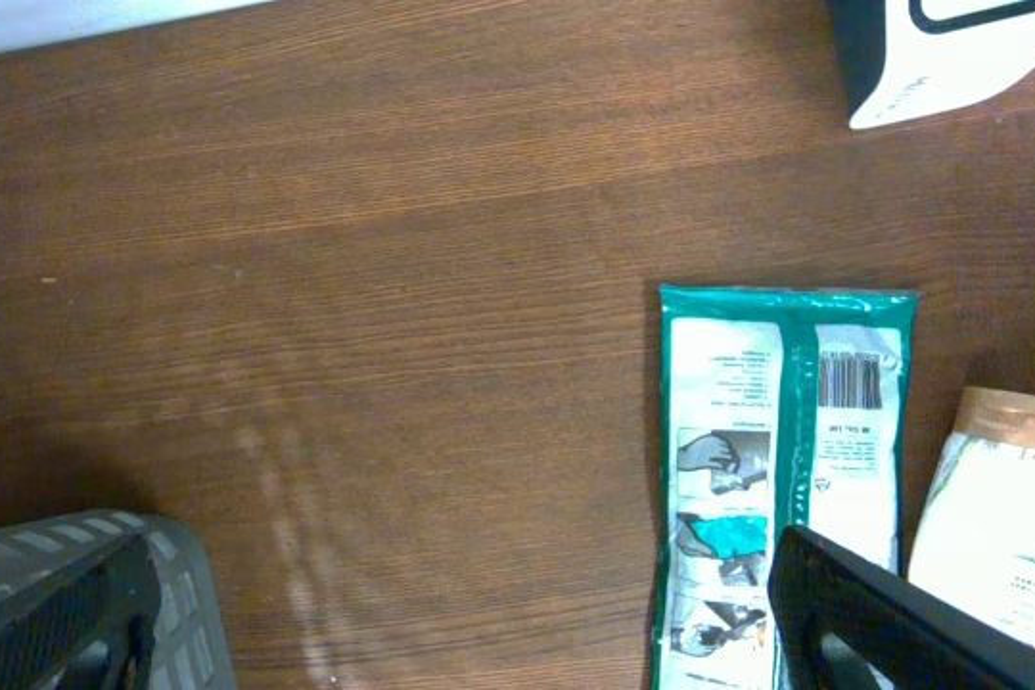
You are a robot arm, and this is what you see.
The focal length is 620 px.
If a hook dragged the green packet located at x=782, y=361 horizontally until it lined up with the picture's centre, would it move left or right? Return JSON. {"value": "left"}
Which side edge, right or left, could the green packet located at x=782, y=361 reach only after the longer sideways trip? Return JSON. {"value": "left"}
